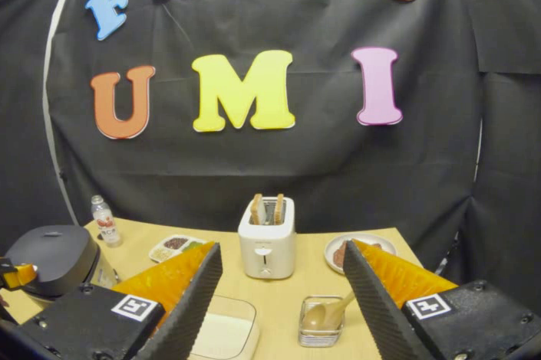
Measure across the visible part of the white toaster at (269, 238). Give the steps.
Physical size ≈ 12.0 cm
Endpoints: (240, 240), (295, 237)
Size in the image = √((295 - 240)² + (240 - 237)²) = 55 px
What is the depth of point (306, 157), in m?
0.822
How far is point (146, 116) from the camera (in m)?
0.823
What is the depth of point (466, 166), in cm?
78.0
